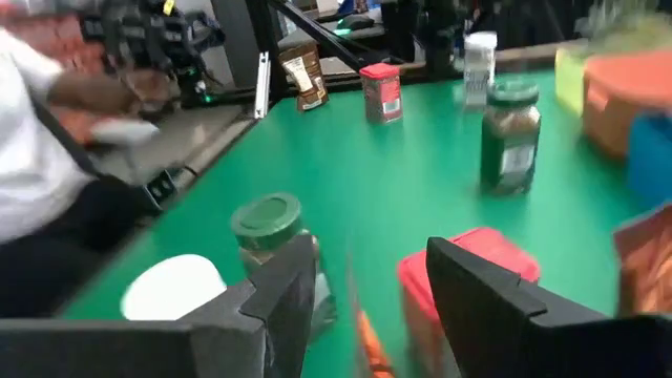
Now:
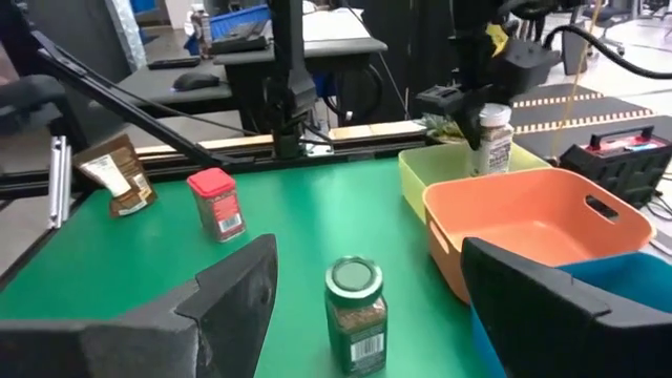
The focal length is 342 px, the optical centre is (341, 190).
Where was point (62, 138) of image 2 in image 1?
[266, 53]
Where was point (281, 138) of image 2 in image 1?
[434, 52]
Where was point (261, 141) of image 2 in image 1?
[411, 66]
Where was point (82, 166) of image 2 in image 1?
[283, 64]
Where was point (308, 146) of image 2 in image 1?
[458, 63]
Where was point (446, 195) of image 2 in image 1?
[611, 70]
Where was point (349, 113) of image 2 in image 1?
hidden
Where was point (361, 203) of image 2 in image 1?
hidden
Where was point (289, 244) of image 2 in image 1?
[440, 124]
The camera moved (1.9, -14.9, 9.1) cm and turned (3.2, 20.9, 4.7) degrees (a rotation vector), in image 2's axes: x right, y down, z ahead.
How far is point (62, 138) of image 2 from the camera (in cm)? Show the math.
In image 1: (266, 53)
Lens distortion: small
With the camera's turn undone = (266, 53) rotated by (-3.2, -20.9, -4.7) degrees = (107, 67)
Shift in y = 67 - 138 = -71 px
Pixels from centre = 67 - 190 = -123 px
Depth = (focal length * move down - pixels from centre * move ahead) / shift = (342 * (-14.9) - (-123) * 9.1) / (-71) = (-5095.8 - (-1119.3)) / (-71) = -3976.5 / (-71) = 56.0 cm
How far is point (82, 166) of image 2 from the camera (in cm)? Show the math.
In image 1: (283, 64)
Lens distortion: small
With the camera's turn undone = (283, 64) rotated by (-3.2, -20.9, -4.7) degrees = (131, 80)
Shift in y = 80 - 166 = -86 px
Pixels from centre = 80 - 190 = -110 px
Depth = (focal length * move down - pixels from centre * move ahead) / shift = (342 * (-14.9) - (-110) * 9.1) / (-86) = (-5095.8 - (-1001)) / (-86) = -4094.8 / (-86) = 47.6 cm
